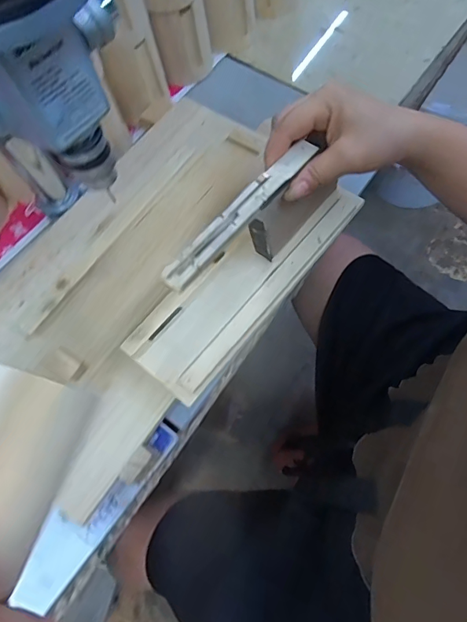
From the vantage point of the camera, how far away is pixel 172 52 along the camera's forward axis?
0.49 meters

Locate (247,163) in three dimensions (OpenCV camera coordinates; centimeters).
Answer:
(1.6, -15.7, 45.2)

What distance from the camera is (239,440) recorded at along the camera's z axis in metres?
1.05

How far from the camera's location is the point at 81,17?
24.7 cm

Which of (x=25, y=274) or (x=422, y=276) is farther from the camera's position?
(x=422, y=276)

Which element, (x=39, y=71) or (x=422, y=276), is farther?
(x=422, y=276)

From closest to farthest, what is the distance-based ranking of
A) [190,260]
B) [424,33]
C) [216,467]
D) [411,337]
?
[190,260] < [411,337] < [424,33] < [216,467]

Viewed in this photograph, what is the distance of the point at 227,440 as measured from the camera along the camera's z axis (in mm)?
1048

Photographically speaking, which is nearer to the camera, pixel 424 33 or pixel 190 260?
pixel 190 260

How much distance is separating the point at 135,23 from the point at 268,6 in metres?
0.22

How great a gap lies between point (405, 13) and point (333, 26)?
105 mm

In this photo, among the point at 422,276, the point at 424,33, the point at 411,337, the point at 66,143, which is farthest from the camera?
the point at 422,276

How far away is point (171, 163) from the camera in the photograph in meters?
0.47

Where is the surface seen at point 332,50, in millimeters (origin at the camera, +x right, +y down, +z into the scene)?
(128, -338, 532)

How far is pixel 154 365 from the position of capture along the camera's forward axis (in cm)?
35.1

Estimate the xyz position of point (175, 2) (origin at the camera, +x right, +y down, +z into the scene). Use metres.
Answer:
(-0.061, -0.328, 0.445)

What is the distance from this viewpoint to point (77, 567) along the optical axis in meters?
0.36

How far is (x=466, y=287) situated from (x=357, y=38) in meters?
0.78

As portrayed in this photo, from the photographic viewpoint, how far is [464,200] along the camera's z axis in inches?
12.50

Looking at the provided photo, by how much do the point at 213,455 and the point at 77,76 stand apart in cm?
93.0

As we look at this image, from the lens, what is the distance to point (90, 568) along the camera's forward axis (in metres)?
0.40

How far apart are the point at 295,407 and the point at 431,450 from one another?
826 millimetres

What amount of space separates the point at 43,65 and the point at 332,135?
0.18 m
